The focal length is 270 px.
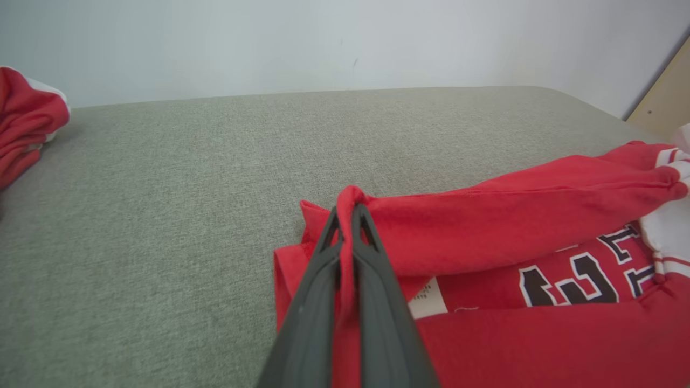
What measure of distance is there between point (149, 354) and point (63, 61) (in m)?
0.479

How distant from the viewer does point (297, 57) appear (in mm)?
471

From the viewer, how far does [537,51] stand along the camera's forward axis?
0.648 m

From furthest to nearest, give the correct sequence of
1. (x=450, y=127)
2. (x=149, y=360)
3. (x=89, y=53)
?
(x=89, y=53), (x=450, y=127), (x=149, y=360)

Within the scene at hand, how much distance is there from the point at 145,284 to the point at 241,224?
56 millimetres

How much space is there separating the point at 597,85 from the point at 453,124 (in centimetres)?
92.3

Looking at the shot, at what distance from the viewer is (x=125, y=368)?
104mm

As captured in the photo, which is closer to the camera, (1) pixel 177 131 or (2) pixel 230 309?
(2) pixel 230 309

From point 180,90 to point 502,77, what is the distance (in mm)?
736

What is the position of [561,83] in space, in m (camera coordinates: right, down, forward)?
(0.657, -0.308, 0.745)

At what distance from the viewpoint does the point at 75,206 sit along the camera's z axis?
15.9 cm

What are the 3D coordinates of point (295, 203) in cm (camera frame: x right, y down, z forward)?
(-3.1, 1.2, 17.7)

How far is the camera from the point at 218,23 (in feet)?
1.313

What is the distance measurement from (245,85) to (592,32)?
925 millimetres

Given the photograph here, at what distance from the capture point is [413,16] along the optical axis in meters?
0.498

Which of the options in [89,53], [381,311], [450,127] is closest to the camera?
[381,311]

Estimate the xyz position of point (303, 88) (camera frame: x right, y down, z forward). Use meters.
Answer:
(-0.075, -0.191, 0.509)

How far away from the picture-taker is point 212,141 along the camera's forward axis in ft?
0.733

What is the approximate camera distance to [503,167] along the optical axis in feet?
0.784

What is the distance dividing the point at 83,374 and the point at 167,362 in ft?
0.110

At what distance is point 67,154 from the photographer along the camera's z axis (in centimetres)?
19.8

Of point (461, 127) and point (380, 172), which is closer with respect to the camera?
point (380, 172)

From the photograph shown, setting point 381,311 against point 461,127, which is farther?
point 461,127
